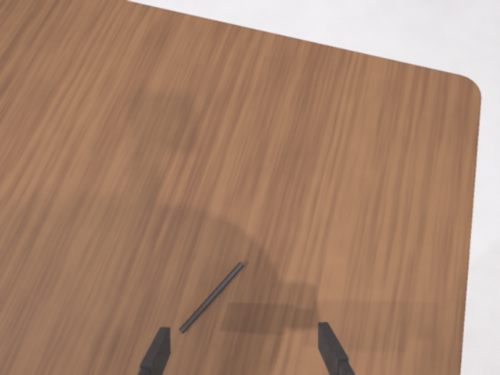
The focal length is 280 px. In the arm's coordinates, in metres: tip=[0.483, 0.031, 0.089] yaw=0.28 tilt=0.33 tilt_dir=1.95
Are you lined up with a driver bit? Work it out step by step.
Driver bit: at (211, 298)
Spot straight below the gripper: (246, 327)
Gap right in the picture ≈ -0.018 m
Gap up in the picture ≈ 0.016 m
Picture right, in the arm's axes = (cos(yaw), sin(yaw)) = (cos(0.28), sin(0.28)) = (0.961, 0.276)
Picture up, in the arm's axes = (-sin(yaw), cos(yaw)) = (-0.276, 0.961)
Move = gap right × picture right + gap up × picture up = -0.018 × (0.961, 0.276) + 0.016 × (-0.276, 0.961) = (-0.022, 0.010) m
Target = tip + move = (0.483, 0.031) + (-0.022, 0.010) = (0.461, 0.041) m
Distance to move = √((-0.022)² + 0.010²) = 0.024 m
Lined up (within 0.02 m)? 0.024 ≥ 0.02, so no
